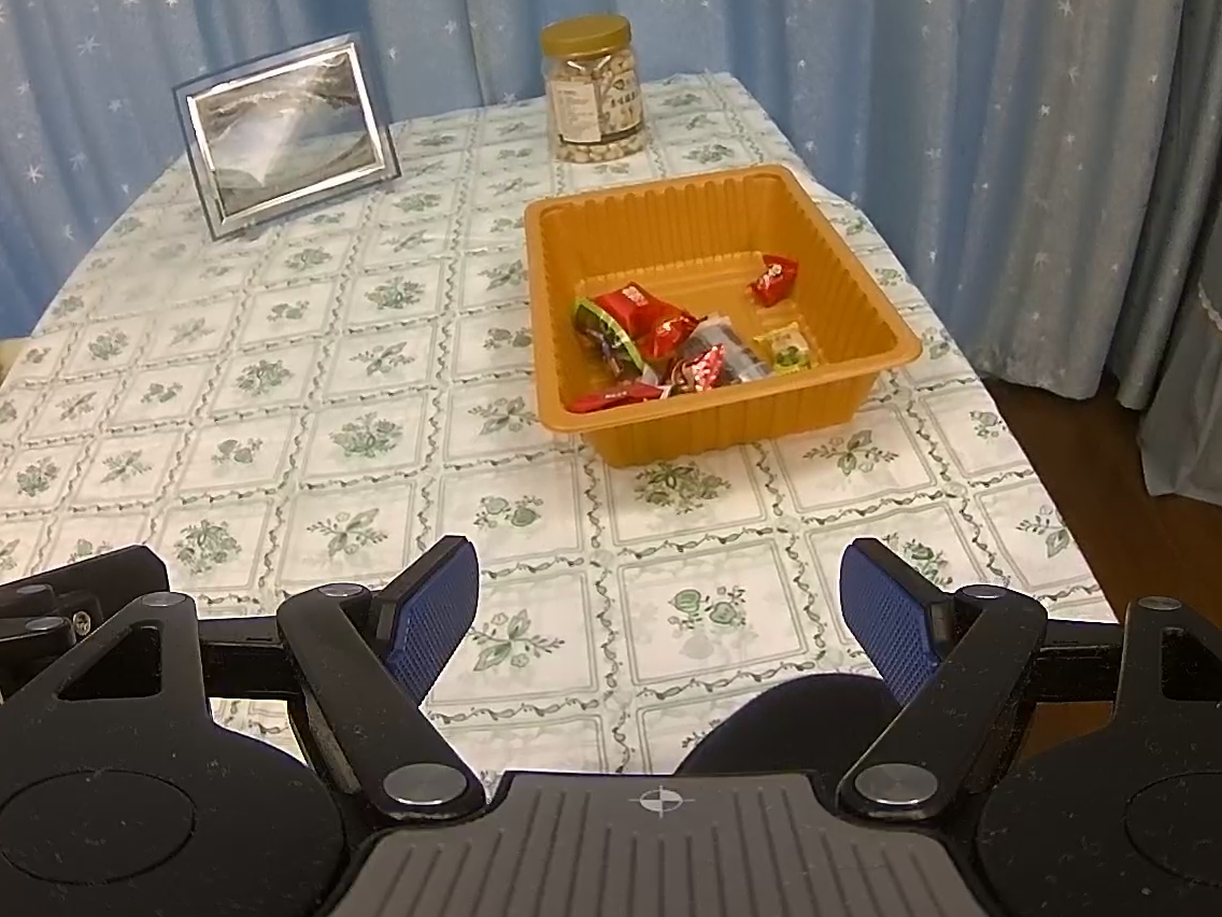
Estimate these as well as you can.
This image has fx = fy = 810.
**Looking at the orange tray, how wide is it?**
21.6 centimeters

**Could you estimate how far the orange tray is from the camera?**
65.0 centimeters

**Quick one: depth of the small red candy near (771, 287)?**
59.2 centimeters

